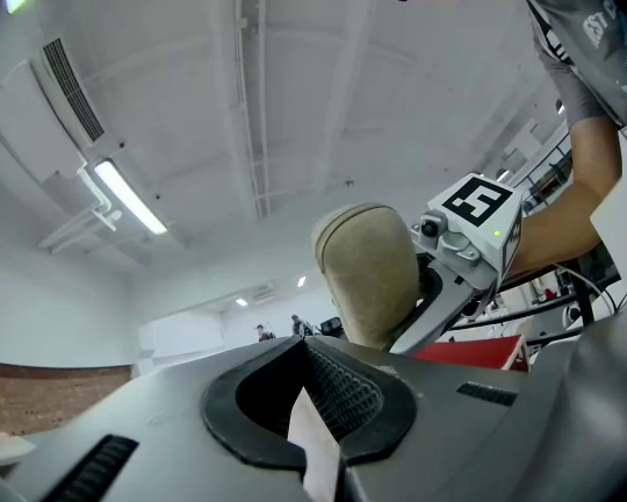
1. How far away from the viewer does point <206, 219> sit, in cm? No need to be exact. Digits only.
285
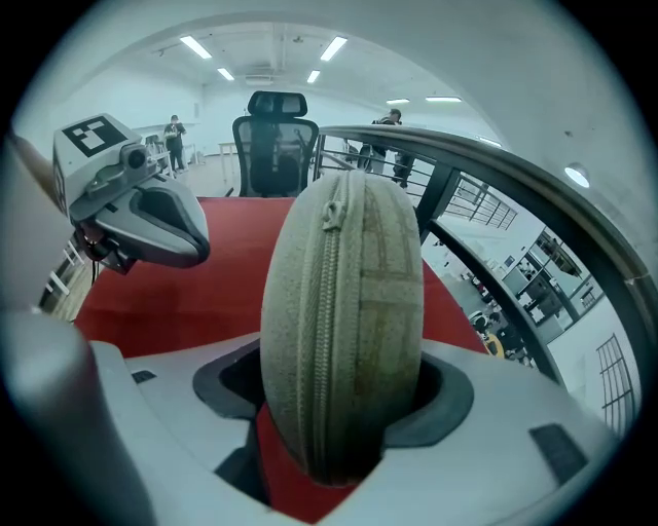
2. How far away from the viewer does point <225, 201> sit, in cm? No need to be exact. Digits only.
30
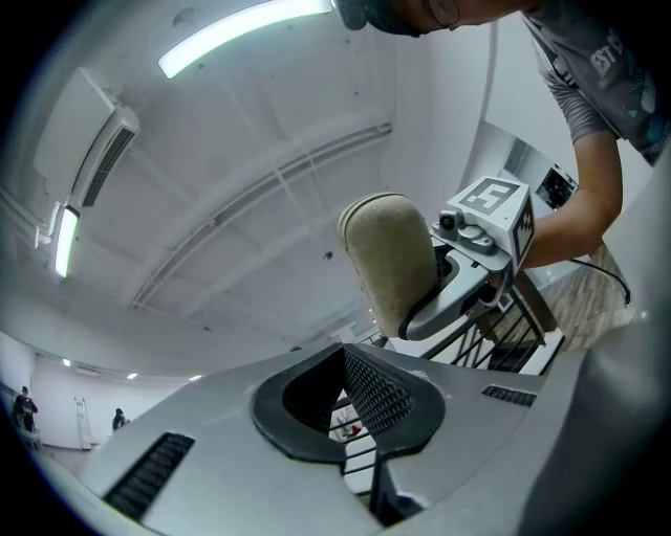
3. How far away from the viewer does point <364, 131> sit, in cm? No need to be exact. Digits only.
195
